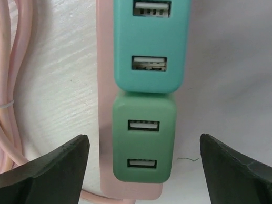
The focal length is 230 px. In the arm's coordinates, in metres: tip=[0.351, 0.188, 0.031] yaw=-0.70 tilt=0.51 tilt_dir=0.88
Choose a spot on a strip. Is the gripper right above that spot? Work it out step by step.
Strip: at (105, 144)
Where the gripper would land: (143, 138)
Gap right in the image ≈ -0.025 m
Gap up in the image ≈ -0.003 m
Image right, in the arm's axes = (cos(yaw), sin(yaw)) = (cos(-0.70), sin(-0.70)) = (0.765, -0.644)
Image up, in the arm's axes = (-sin(yaw), cos(yaw)) = (0.644, 0.765)
Move = gap right × image right + gap up × image up = -0.025 × (0.765, -0.644) + (-0.003) × (0.644, 0.765) = (-0.021, 0.014) m
Target = tip + move = (0.351, 0.188) + (-0.021, 0.014) = (0.330, 0.202) m
Distance to move = √((-0.021)² + 0.014²) = 0.025 m
Lined up (within 0.02 m)? 0.025 ≥ 0.02, so no
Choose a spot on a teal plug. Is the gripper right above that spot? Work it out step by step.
Teal plug: at (150, 35)
Where the gripper would land: (143, 138)
Gap right in the image ≈ 0.003 m
Gap up in the image ≈ 0.066 m
Image right, in the arm's axes = (cos(yaw), sin(yaw)) = (cos(-0.70), sin(-0.70)) = (0.765, -0.644)
Image up, in the arm's axes = (-sin(yaw), cos(yaw)) = (0.644, 0.765)
Move = gap right × image right + gap up × image up = 0.003 × (0.765, -0.644) + 0.066 × (0.644, 0.765) = (0.045, 0.049) m
Target = tip + move = (0.351, 0.188) + (0.045, 0.049) = (0.396, 0.237) m
Distance to move = √(0.045² + 0.049²) = 0.067 m
Lined up (within 0.02 m)? 0.067 ≥ 0.02, so no
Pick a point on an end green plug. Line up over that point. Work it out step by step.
End green plug: at (144, 144)
Where the gripper would land: (143, 138)
Gap right in the image ≈ 0.001 m
Gap up in the image ≈ 0.024 m (measured parallel to the ground, though from here the point appears below the landing spot)
Image right, in the arm's axes = (cos(yaw), sin(yaw)) = (cos(-0.70), sin(-0.70)) = (0.765, -0.644)
Image up, in the arm's axes = (-sin(yaw), cos(yaw)) = (0.644, 0.765)
Move = gap right × image right + gap up × image up = 0.001 × (0.765, -0.644) + 0.024 × (0.644, 0.765) = (0.016, 0.018) m
Target = tip + move = (0.351, 0.188) + (0.016, 0.018) = (0.367, 0.206) m
Distance to move = √(0.016² + 0.018²) = 0.024 m
Lined up to begin with (within 0.02 m)? 0.024 ≥ 0.02, so no
